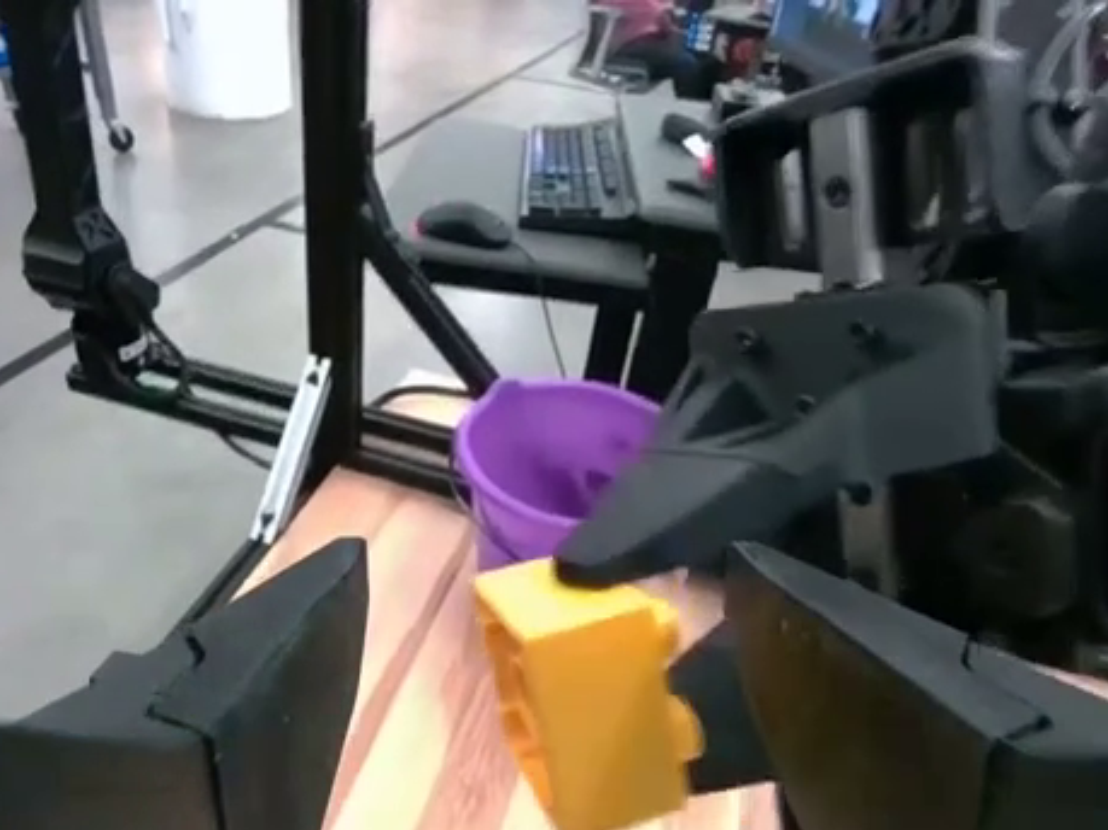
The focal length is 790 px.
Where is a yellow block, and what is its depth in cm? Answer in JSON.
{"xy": [602, 732], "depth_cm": 11.0}
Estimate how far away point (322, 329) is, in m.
0.62
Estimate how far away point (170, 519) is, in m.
1.79
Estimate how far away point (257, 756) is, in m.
0.07
